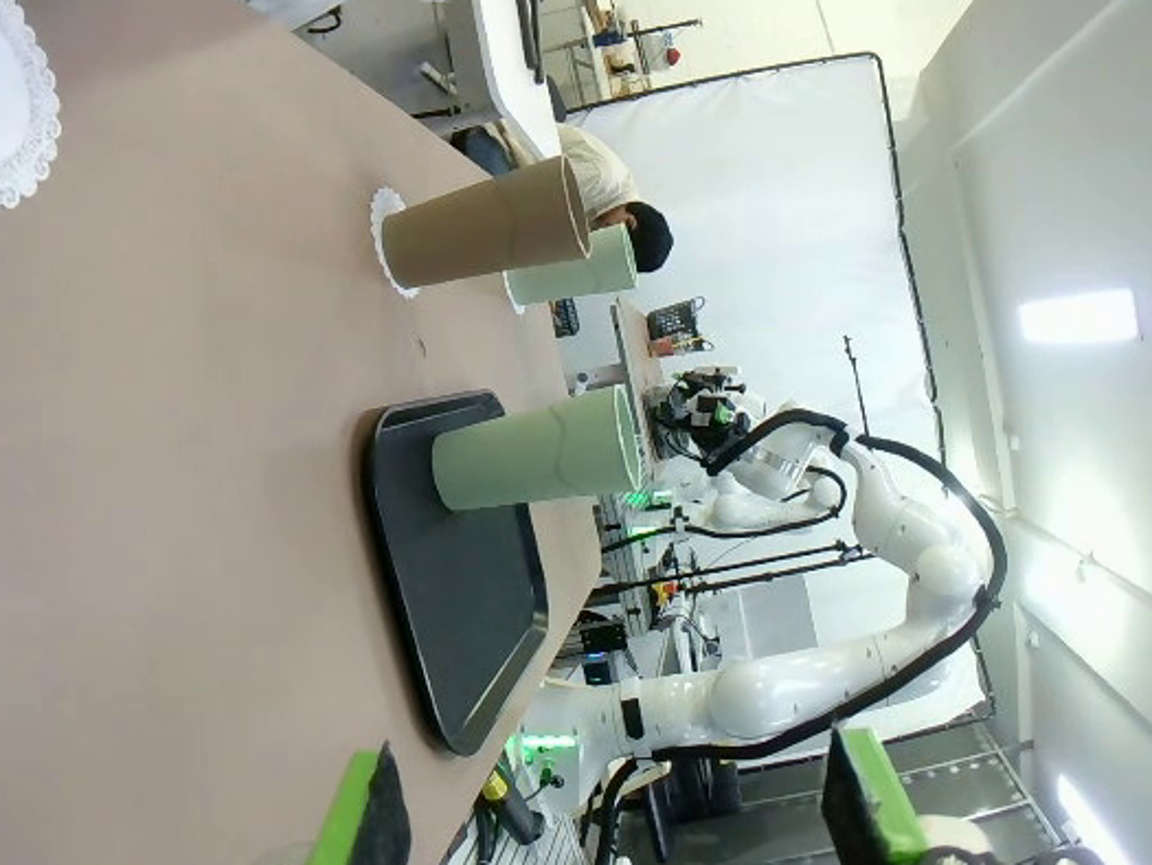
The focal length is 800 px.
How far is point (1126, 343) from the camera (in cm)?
258.3
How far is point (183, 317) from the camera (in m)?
0.342
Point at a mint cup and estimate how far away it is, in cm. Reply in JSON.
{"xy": [573, 448], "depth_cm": 60.0}
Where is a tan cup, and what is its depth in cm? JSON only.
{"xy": [510, 220], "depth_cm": 57.8}
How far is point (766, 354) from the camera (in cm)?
368.2
